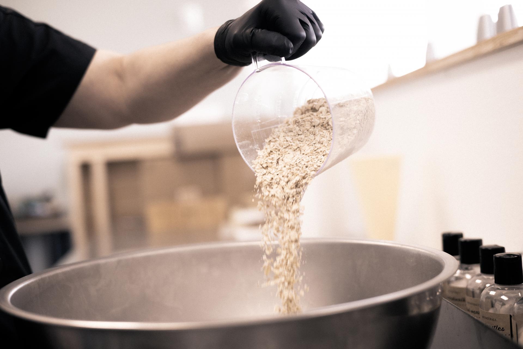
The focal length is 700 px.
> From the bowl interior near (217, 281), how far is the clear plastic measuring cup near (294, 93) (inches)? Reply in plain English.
Looks like 11.0 inches.
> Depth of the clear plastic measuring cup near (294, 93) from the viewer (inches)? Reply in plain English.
Depth: 38.5 inches.
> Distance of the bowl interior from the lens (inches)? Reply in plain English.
That's 35.6 inches.
